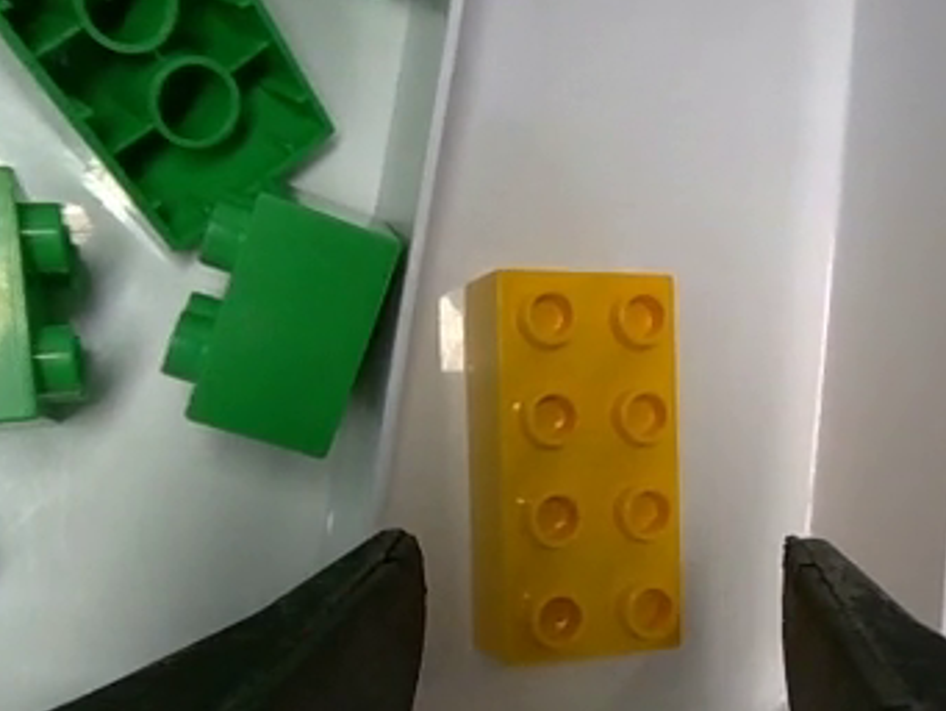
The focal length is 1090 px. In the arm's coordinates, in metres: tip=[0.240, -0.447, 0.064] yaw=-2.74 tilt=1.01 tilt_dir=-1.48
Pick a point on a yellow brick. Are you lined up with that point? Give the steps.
Yellow brick: at (567, 345)
Where the gripper would land if lowered vertically: (525, 550)
Error right in the picture ≈ 0.007 m
Error up in the picture ≈ 0.034 m
Picture right, in the arm's axes = (cos(yaw), sin(yaw)) = (cos(-2.74), sin(-2.74)) = (-0.920, -0.391)
Picture up, in the arm's axes = (-sin(yaw), cos(yaw)) = (0.391, -0.920)
Move = error right × picture right + error up × picture up = 0.007 × (-0.920, -0.391) + 0.034 × (0.391, -0.920) = (0.007, -0.034) m
Target = tip + move = (0.240, -0.447) + (0.007, -0.034) = (0.247, -0.481) m
Distance to move = √(0.007² + (-0.034)²) = 0.035 m
Lined up (within 0.02 m)? 0.035 ≥ 0.02, so no
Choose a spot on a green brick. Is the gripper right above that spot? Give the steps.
Green brick: at (273, 351)
Where the gripper would land if lowered vertically: (525, 550)
Error right in the picture ≈ -0.041 m
Error up in the picture ≈ 0.028 m
Picture right, in the arm's axes = (cos(yaw), sin(yaw)) = (cos(-2.74), sin(-2.74)) = (-0.920, -0.391)
Picture up, in the arm's axes = (-sin(yaw), cos(yaw)) = (0.391, -0.920)
Move = error right × picture right + error up × picture up = -0.041 × (-0.920, -0.391) + 0.028 × (0.391, -0.920) = (0.049, -0.010) m
Target = tip + move = (0.240, -0.447) + (0.049, -0.010) = (0.289, -0.457) m
Distance to move = √(0.049² + (-0.010)²) = 0.050 m
Lined up (within 0.02 m)? 0.050 ≥ 0.02, so no
